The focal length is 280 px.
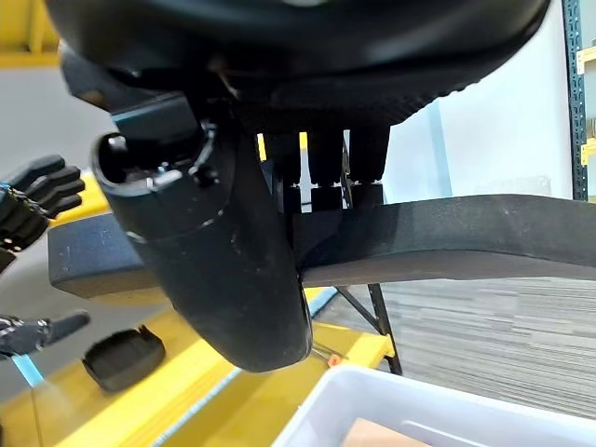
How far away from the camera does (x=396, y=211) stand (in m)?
0.087

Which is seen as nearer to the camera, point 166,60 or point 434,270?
point 166,60

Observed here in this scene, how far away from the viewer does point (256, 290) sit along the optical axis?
0.067 metres

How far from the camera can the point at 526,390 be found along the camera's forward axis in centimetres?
90.7

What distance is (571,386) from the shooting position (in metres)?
0.867

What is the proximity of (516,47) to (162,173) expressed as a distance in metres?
0.064

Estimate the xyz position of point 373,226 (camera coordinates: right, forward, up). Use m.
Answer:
(0.024, 0.086, 0.001)

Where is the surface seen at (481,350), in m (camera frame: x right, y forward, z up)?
(0.749, 1.128, -0.482)

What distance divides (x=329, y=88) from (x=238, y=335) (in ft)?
0.201

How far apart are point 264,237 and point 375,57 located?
1.56 inches

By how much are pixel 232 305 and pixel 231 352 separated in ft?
0.067

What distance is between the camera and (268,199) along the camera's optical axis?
2.54 inches

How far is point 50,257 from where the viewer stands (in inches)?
4.08

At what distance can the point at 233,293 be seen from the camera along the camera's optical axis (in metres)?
0.065

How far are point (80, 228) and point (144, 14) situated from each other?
91mm

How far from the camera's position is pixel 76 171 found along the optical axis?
406mm

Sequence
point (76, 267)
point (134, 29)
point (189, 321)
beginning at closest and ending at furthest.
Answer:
point (134, 29)
point (189, 321)
point (76, 267)

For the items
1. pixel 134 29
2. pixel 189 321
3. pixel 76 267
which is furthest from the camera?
pixel 76 267

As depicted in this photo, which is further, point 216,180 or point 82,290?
point 82,290

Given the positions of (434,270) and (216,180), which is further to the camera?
(434,270)

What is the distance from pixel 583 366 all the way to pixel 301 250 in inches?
52.71

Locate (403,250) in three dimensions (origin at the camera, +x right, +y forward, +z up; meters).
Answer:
(0.031, 0.081, -0.005)

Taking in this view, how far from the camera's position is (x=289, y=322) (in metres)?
0.078
